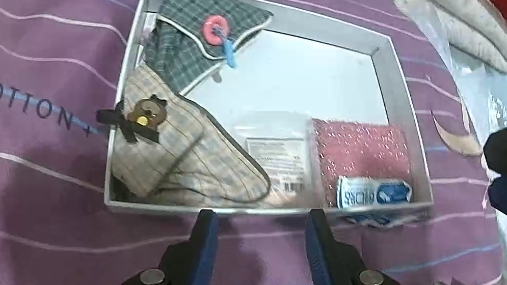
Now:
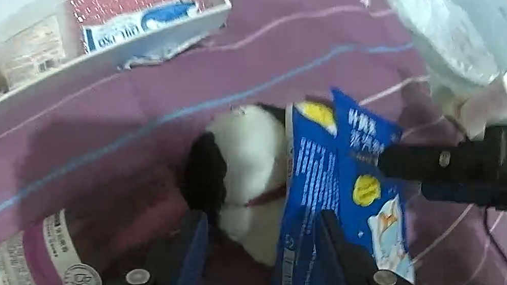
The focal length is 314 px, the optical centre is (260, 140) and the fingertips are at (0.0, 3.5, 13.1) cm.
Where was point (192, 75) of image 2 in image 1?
[397, 244]
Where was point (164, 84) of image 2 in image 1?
[381, 245]
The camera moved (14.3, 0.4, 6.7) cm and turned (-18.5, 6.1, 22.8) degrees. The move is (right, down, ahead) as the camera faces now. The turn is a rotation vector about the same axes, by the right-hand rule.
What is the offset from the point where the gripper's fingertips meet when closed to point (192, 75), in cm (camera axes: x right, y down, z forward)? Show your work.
Match in image 1: (397, 244)
Lens distortion: too large to triangulate
Depth ≈ 19.6 cm
Right of the camera ≈ -4.4 cm
Down from the camera ≈ -4.2 cm
Offset = (right, down, depth) - fingertips = (-4.4, -4.2, 19.6) - (0.0, 3.5, 13.1) = (-4.4, -7.7, 6.5) cm
Is that point where the fingertips would close? no
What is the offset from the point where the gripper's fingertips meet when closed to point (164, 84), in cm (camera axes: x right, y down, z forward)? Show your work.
Match in image 1: (381, 245)
Lens distortion: too large to triangulate
Depth ≈ 18.8 cm
Right of the camera ≈ -6.0 cm
Down from the camera ≈ -3.5 cm
Offset = (right, down, depth) - fingertips = (-6.0, -3.5, 18.8) - (0.0, 3.5, 13.1) = (-6.0, -7.0, 5.7) cm
Is that point where the fingertips would close? no
